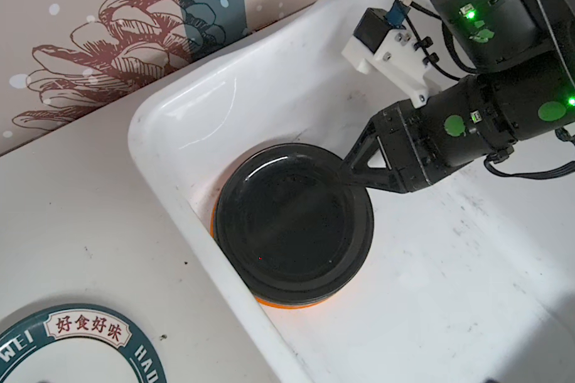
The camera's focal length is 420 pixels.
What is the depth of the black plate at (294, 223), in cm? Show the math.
Physical size ≈ 14.8 cm
Edge pixels: (246, 161), (343, 285)
Size in the image = √((343 − 246)² + (285 − 161)²) = 157 px
Distance from the camera = focal length × physical size / size in the image = 420 × 14.8 / 157 = 39.6 cm
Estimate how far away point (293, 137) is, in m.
0.488
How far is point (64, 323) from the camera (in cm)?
38.1
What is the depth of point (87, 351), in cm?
37.6
